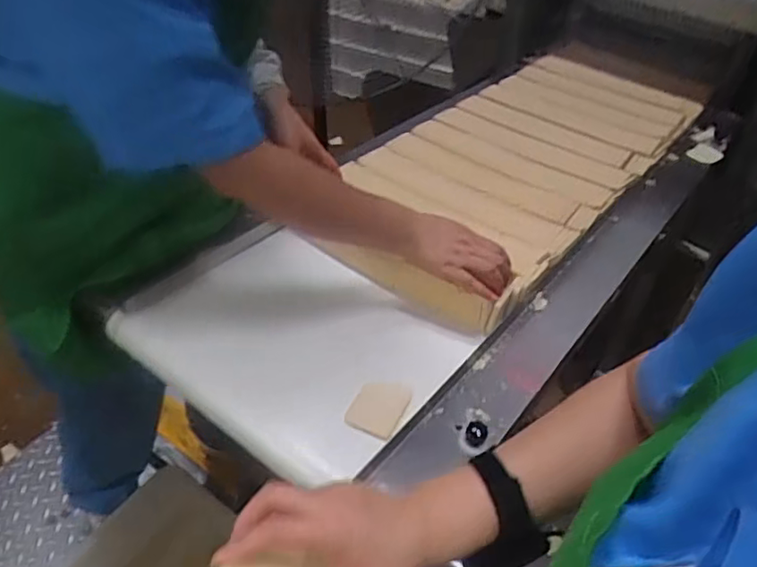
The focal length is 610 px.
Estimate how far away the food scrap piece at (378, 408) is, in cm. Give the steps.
Edge pixels: (397, 383), (370, 435)
Physical size ≈ 6.5 cm
Size in pixels = √((397 - 370)² + (435 - 383)²) = 59 px
Distance from the camera = focal length × physical size / size in pixels = 610 × 6.5 / 59 = 67.2 cm
